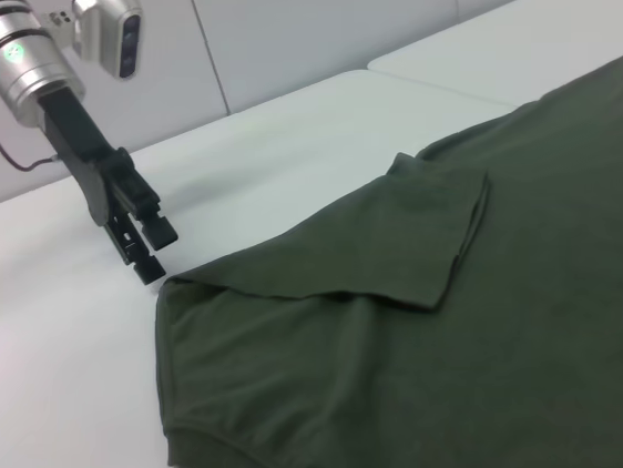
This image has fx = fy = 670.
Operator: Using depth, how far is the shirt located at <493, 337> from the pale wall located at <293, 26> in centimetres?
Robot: ~64.5 centimetres
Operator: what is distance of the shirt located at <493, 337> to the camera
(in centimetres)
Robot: ~38.2 centimetres
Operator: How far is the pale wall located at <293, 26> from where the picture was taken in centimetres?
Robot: ~91.4 centimetres
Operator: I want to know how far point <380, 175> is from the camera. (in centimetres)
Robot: ~62.9 centimetres
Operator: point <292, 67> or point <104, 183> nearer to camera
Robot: point <104, 183>
